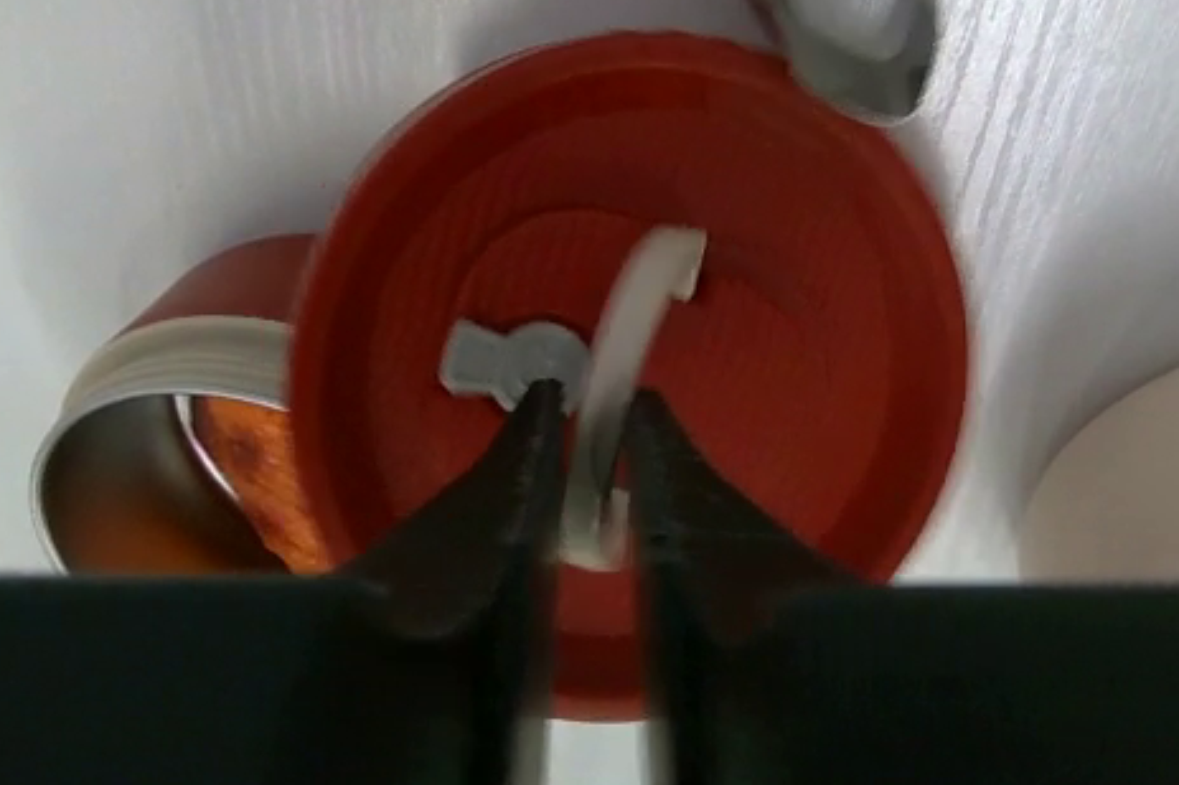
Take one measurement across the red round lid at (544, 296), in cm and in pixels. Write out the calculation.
True size ≈ 10.4 cm
Edge pixels: (309, 288), (964, 313)
Size in the image = √((964 − 309)² + (313 − 288)²) = 655 px
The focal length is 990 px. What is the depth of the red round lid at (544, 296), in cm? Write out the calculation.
Distance from the camera = focal length × true size / size in the image = 990 × 10.4 / 655 = 15.7 cm
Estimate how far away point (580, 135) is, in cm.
15.6
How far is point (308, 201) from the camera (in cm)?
21.1
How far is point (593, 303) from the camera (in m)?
0.162
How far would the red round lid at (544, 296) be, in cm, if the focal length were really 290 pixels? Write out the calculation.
Distance from the camera = focal length × true size / size in the image = 290 × 10.4 / 655 = 4.6 cm
